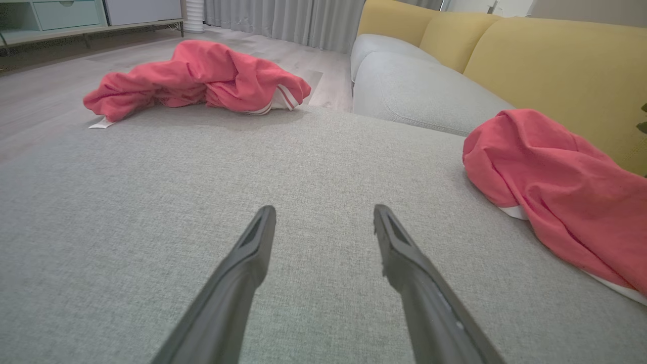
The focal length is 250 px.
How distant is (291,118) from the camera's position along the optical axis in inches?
14.10

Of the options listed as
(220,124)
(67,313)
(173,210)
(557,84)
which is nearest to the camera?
(67,313)

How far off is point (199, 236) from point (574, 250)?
31.5 cm

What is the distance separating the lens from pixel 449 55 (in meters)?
1.645

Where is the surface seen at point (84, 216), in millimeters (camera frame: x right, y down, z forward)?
(-179, 17, 178)

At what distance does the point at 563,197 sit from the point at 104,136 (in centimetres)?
46.5

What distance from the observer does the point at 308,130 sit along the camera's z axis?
329mm

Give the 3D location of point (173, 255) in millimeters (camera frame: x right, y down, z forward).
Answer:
(-102, 42, 166)

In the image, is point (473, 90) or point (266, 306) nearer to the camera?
point (266, 306)

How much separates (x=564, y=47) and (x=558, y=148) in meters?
0.934

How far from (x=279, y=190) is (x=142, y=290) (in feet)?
0.404

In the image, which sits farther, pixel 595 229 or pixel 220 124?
pixel 220 124

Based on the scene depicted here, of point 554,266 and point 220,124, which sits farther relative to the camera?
point 220,124

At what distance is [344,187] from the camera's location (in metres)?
0.243

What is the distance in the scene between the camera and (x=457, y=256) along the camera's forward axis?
201 millimetres

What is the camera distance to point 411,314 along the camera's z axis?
0.070 meters

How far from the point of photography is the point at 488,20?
136.0 centimetres

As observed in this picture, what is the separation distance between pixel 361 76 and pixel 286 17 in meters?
2.707

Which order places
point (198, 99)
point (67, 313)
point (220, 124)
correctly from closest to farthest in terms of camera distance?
point (67, 313), point (220, 124), point (198, 99)

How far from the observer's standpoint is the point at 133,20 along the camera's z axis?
1798 millimetres

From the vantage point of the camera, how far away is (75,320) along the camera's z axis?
0.432 feet

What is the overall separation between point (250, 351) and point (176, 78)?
0.987 ft

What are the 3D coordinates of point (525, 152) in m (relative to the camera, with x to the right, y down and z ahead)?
(0.195, -0.039, 0.232)
